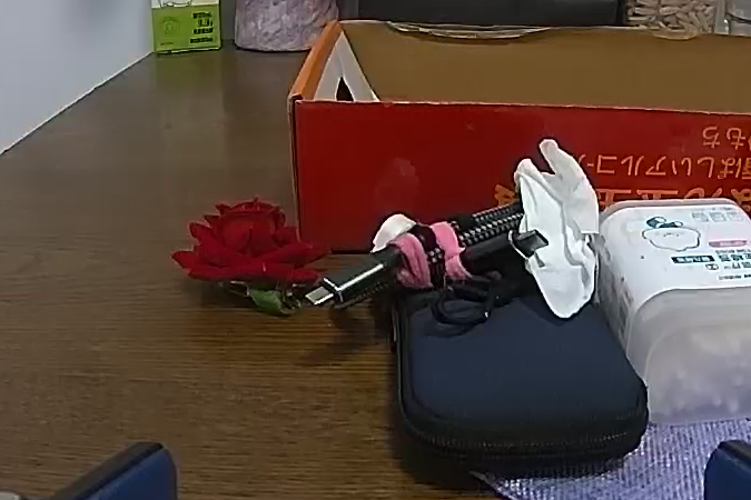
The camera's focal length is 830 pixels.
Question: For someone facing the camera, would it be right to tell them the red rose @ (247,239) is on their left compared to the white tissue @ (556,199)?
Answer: No.

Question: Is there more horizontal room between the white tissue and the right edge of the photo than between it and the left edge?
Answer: No.

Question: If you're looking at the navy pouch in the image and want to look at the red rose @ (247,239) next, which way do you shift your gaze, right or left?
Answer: Left.

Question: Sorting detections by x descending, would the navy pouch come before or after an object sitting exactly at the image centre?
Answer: Before.

